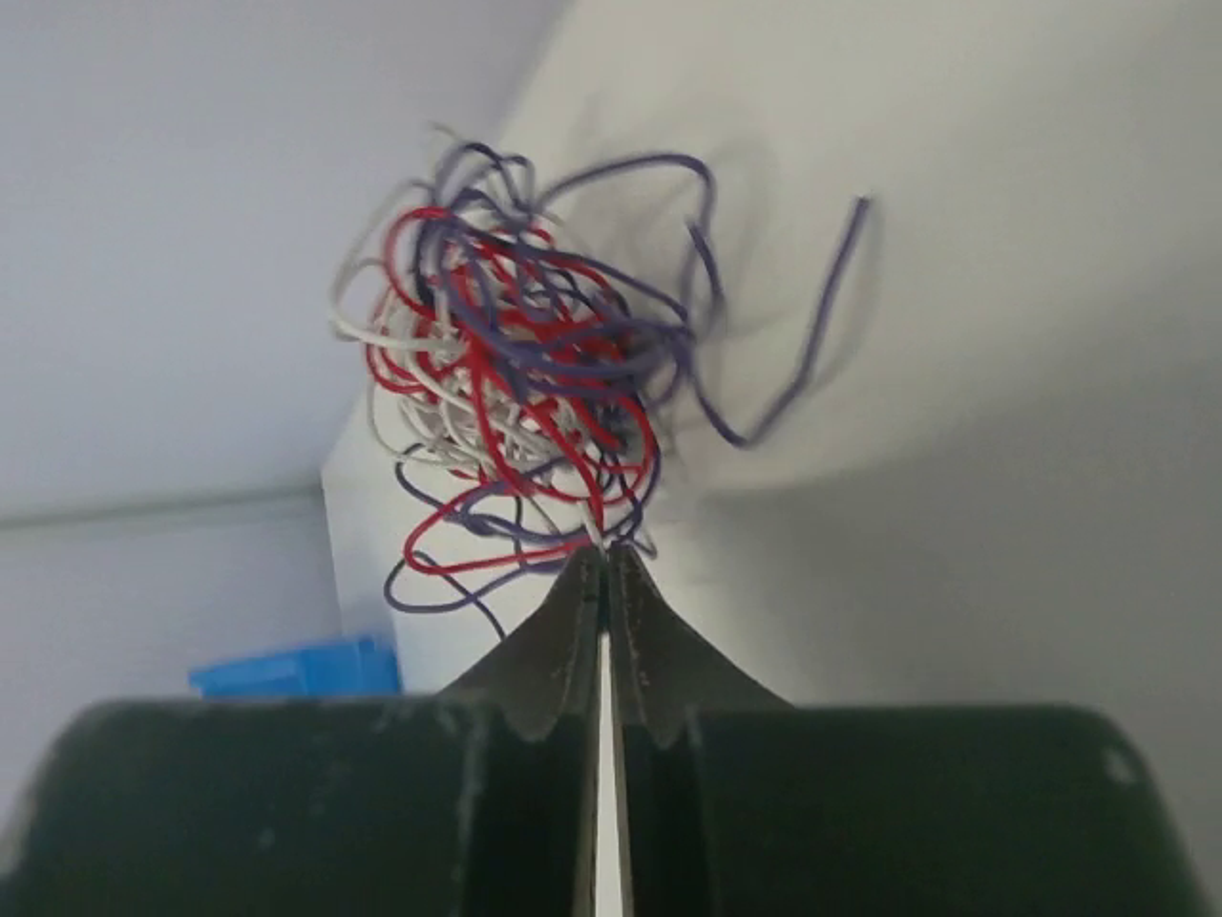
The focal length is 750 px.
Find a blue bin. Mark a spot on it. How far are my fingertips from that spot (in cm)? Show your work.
Where the fingertips would meet: at (606, 557), depth: about 14.9 cm
Blue bin: at (350, 667), depth: about 43.6 cm
Ahead = object depth - fingertip depth = 43.6 - 14.9 = 28.7 cm
Right of the fingertips: about -15.3 cm
Down from the fingertips: about 9.9 cm
Total distance = sqrt(ahead^2 + right^2 + down^2) = sqrt(28.7^2 + (-15.3)^2 + 9.9^2) = 34.0 cm
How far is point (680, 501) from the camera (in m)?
0.184
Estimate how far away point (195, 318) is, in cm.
35.2
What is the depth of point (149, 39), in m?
0.190
